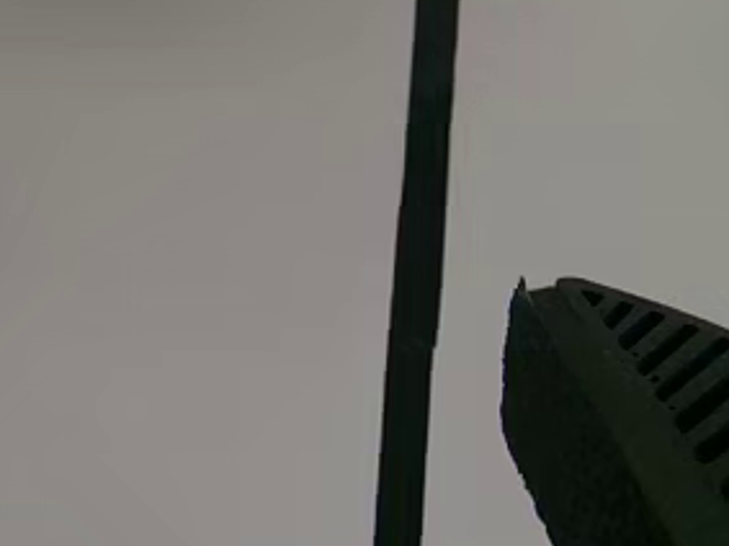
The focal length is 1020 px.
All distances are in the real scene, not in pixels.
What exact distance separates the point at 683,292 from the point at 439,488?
12.8 centimetres

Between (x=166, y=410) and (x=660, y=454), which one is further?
(x=166, y=410)

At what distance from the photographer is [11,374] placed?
1.264ft

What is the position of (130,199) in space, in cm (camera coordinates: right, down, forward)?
(-9.6, -3.0, 40.6)

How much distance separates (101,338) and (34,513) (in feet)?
0.235

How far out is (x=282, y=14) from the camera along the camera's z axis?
431 millimetres

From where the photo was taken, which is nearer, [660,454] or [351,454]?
[660,454]

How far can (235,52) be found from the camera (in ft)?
1.393

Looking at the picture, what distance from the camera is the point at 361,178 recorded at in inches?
16.54

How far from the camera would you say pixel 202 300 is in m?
0.401

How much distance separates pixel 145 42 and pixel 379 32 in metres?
0.100

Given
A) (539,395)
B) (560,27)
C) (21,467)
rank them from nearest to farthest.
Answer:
(539,395)
(21,467)
(560,27)

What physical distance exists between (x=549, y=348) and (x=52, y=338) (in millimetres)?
318

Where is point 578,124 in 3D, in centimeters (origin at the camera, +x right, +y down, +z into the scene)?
(8.8, -6.2, 43.7)

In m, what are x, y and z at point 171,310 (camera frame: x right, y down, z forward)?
(-0.077, 0.015, 0.399)

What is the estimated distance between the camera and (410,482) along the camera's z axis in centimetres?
39.8

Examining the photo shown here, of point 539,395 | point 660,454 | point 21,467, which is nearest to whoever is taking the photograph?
point 660,454

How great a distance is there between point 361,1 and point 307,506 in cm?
21.2

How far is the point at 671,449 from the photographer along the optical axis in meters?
0.088

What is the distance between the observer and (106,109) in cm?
41.2

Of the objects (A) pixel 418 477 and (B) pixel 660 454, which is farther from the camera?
(A) pixel 418 477

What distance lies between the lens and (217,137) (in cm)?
41.6

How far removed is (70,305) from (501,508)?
185 mm
